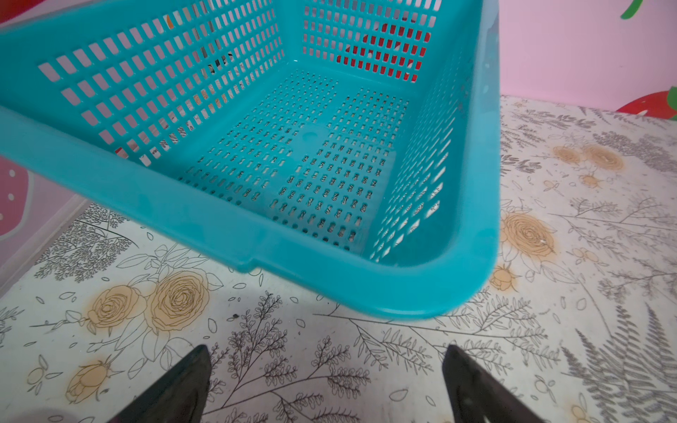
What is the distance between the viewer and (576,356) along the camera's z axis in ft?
0.501

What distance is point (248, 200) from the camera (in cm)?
20.7

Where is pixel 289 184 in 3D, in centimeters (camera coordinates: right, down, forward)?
(-3.6, -3.2, 21.8)

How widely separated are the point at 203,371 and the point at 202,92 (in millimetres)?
244

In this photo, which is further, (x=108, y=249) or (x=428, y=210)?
(x=108, y=249)

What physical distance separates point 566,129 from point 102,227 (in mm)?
506

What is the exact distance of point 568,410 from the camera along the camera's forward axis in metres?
0.137

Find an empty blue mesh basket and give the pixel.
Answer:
(330, 270)

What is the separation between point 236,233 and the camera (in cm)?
6.7

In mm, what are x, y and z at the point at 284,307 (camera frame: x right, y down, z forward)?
(-31, 54, 162)

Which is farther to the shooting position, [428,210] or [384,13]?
[384,13]

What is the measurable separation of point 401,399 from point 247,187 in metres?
0.188

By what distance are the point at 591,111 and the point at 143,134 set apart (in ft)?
1.761

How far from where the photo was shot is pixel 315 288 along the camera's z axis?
62 millimetres

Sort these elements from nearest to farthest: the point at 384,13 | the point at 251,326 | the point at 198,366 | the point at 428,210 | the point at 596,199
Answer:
the point at 198,366, the point at 428,210, the point at 251,326, the point at 596,199, the point at 384,13

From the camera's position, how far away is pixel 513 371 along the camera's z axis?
0.146m

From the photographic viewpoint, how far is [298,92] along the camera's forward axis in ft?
1.007

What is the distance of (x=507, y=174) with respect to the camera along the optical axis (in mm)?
245
